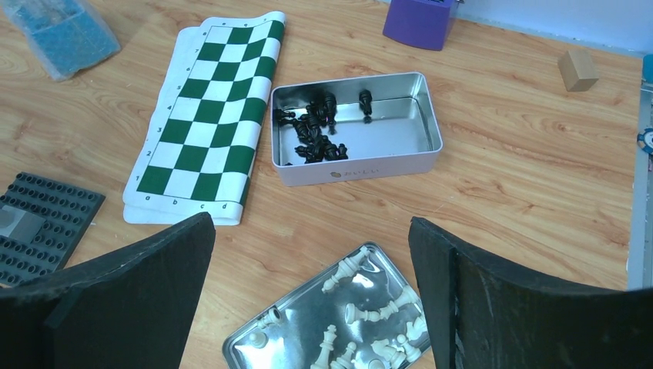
Which sits nearest the claw tips: the silver tin near (393, 145) or the shallow metal tray near (309, 309)? shallow metal tray
